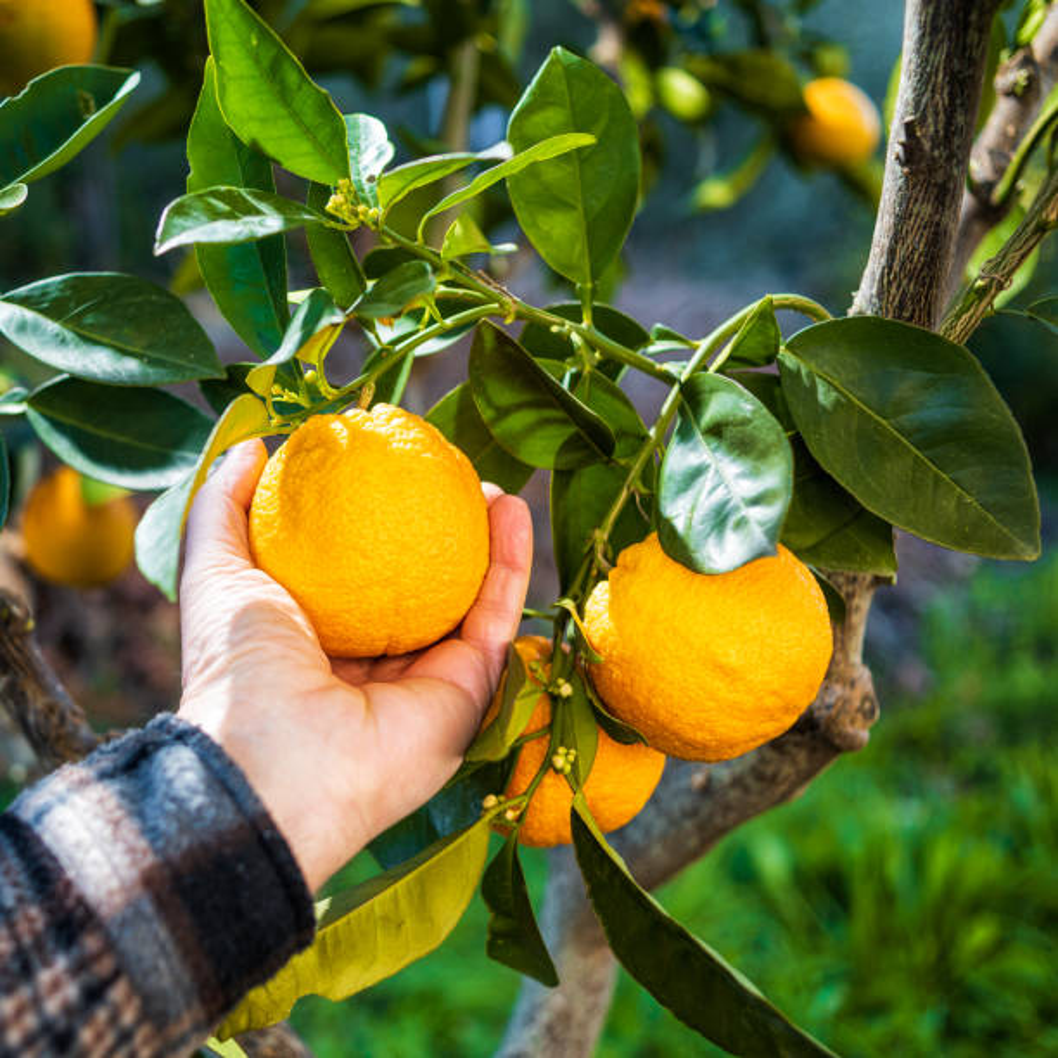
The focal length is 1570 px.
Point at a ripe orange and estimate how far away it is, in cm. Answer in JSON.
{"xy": [372, 529], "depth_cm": 48.3}
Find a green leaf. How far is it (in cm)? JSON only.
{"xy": [253, 261], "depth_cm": 53.0}
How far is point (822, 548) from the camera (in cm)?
51.1
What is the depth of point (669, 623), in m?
0.482
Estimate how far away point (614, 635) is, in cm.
49.1
